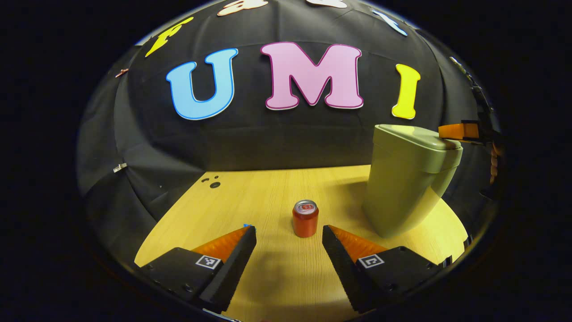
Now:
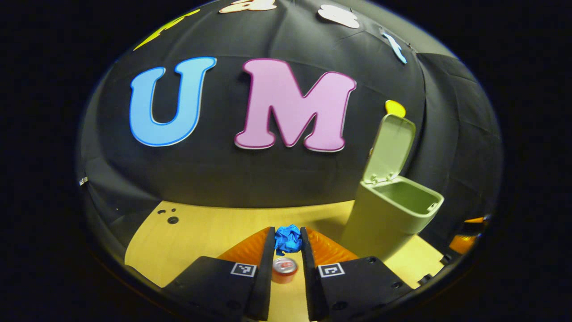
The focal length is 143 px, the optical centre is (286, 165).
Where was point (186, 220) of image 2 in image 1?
[227, 181]
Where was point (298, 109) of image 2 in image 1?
[314, 75]
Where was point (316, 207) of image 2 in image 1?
[347, 167]
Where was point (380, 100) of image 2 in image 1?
[391, 64]
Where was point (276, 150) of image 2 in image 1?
[301, 109]
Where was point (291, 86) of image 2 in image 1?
[304, 58]
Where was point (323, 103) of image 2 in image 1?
[335, 68]
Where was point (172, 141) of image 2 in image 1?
[215, 112]
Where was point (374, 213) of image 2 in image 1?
[386, 150]
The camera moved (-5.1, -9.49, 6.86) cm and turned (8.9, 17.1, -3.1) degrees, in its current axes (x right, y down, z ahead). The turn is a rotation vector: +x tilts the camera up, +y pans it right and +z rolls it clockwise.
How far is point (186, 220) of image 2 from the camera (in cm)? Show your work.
Same point in image 1: (227, 181)
Lens distortion: too large to triangulate
Estimated depth ≈ 42.5 cm
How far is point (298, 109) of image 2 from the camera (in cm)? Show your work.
Same point in image 1: (314, 75)
Lens distortion: too large to triangulate
Estimated depth ≈ 38.9 cm
